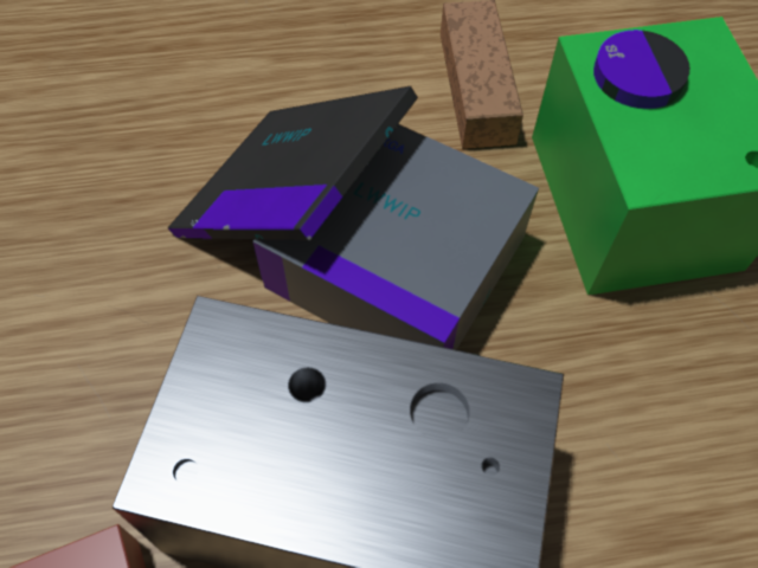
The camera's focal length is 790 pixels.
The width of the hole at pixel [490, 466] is 0.2 in.
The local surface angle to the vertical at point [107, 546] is 90°.
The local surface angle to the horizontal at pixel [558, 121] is 90°.
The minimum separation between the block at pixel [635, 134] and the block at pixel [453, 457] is 2.6 in.
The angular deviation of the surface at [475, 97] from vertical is 90°.
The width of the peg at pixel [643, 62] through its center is 1.3 in.
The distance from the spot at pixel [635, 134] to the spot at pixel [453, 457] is 5.3 in.
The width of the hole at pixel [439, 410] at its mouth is 0.7 in.
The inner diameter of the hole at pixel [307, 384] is 0.4 in.
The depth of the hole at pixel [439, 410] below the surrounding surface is 0.2 in.
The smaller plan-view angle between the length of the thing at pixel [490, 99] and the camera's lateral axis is 84°.
